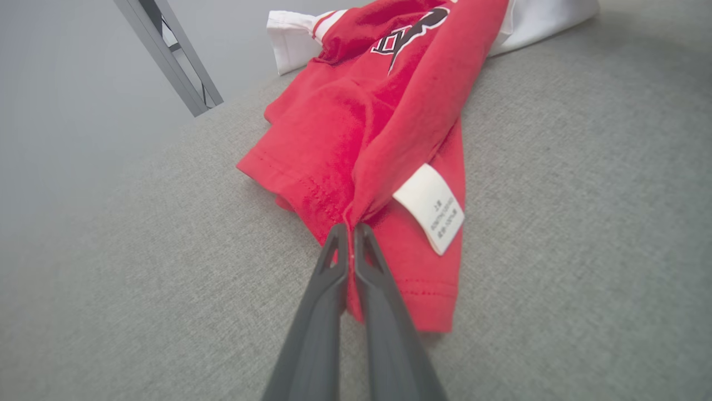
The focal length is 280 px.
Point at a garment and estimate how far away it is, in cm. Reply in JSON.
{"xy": [356, 128], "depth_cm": 15.4}
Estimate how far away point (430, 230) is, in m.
0.105
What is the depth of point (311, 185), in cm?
13.3
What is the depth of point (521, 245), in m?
0.123
